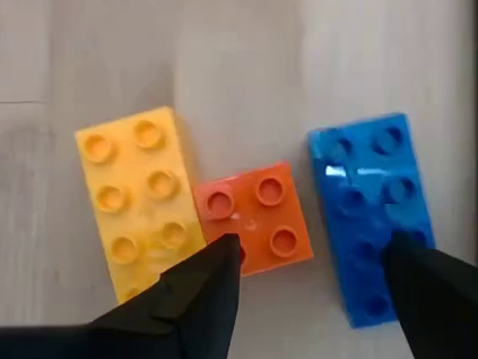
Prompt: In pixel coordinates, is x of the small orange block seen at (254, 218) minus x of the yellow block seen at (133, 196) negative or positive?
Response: Positive.

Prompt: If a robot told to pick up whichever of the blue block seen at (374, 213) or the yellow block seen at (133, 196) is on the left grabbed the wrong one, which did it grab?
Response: The blue block.

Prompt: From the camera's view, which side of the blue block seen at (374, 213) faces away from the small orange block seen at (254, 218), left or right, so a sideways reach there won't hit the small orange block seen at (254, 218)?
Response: Right.

